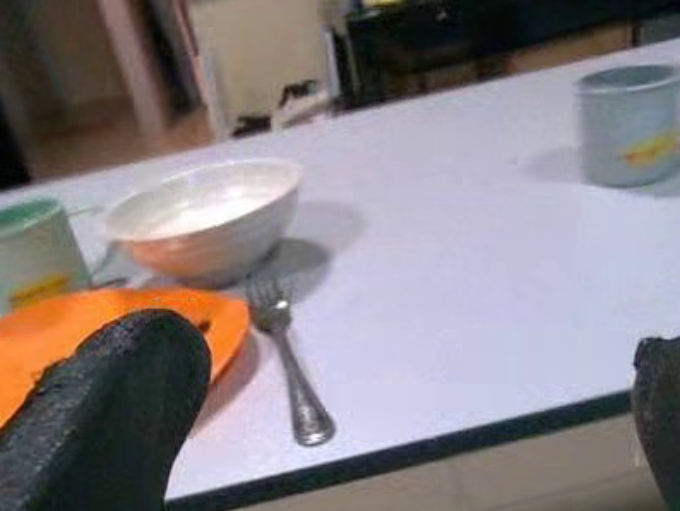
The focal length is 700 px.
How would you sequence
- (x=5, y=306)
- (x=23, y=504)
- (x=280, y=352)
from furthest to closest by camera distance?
1. (x=5, y=306)
2. (x=280, y=352)
3. (x=23, y=504)

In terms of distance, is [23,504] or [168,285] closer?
[23,504]

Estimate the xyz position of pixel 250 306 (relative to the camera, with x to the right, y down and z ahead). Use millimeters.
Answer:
(-61, 35, 481)

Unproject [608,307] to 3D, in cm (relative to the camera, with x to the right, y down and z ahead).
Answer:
(15.7, 3.1, 40.2)

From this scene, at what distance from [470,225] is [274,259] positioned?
0.156 metres

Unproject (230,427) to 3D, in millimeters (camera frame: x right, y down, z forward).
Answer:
(-59, 93, 374)

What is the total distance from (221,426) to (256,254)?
0.560ft

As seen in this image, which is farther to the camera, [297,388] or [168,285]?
[168,285]

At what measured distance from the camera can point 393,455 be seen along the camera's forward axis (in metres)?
0.337

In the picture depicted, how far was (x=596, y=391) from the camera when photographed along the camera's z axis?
1.104 ft

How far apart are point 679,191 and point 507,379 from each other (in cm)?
25.8

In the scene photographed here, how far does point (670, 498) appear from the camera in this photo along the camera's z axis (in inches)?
3.36

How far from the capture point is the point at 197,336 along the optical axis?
0.099 m

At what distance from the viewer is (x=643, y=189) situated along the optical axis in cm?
53.9

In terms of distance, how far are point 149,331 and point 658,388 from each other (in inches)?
2.61

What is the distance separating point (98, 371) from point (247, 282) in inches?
17.84

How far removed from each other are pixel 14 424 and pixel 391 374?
1.089 ft

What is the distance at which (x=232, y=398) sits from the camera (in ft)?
1.303

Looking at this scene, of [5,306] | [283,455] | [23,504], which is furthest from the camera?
[5,306]

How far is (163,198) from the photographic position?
603mm

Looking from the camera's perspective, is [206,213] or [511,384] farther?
[206,213]

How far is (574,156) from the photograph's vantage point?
630 mm

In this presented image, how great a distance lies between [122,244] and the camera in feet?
1.625
